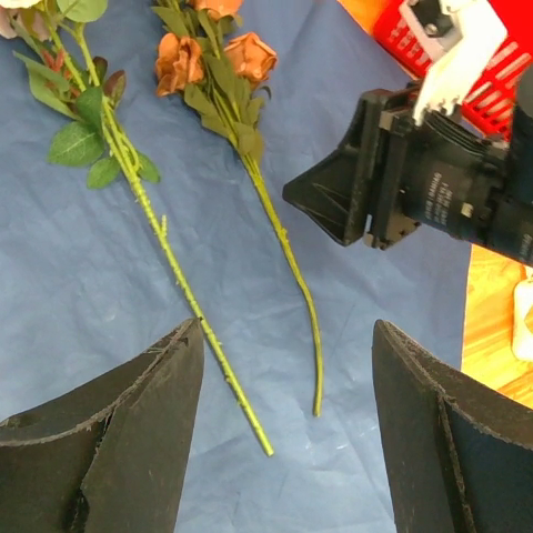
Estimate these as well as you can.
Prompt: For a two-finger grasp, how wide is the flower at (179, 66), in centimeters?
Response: Just about 3.6 cm.

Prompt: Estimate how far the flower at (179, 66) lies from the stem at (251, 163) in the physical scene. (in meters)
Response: roughly 0.093 m

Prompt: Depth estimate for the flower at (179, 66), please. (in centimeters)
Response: That's 36.9 cm.

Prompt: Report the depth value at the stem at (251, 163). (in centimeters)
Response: I'd say 40.4 cm.

